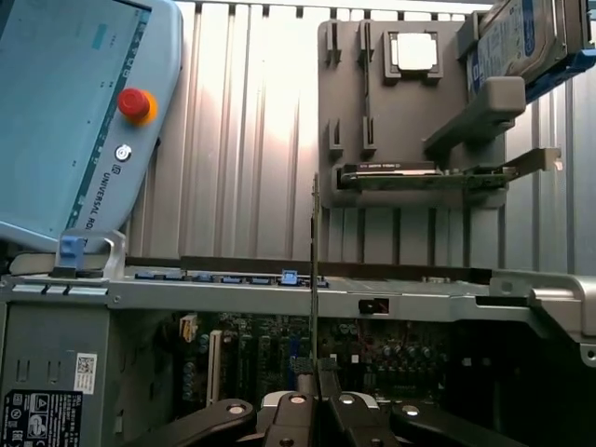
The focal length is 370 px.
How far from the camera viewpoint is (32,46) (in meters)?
0.390

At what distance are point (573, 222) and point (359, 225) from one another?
0.246 m

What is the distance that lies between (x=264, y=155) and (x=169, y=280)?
20.5cm

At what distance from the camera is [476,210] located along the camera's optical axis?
1.358ft

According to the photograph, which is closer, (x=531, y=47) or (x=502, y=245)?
(x=531, y=47)

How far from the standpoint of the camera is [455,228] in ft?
1.353

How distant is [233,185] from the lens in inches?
16.18

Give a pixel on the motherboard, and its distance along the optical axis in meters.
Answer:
(373,350), 0.381 meters

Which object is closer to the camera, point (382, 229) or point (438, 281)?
point (438, 281)

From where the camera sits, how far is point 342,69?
41.7 cm

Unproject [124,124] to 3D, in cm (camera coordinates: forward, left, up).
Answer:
(37.9, 18.0, 10.8)

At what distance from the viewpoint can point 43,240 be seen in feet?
1.222

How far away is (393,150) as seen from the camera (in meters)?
0.408

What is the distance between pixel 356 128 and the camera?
0.409 meters

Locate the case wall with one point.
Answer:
[234, 292]

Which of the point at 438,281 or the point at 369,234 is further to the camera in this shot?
the point at 369,234

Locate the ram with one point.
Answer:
(316, 250)

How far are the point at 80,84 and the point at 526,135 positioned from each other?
50.1 cm

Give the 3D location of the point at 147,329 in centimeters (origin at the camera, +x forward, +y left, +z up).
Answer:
(30.4, 12.5, -8.5)

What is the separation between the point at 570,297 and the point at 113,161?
413 millimetres
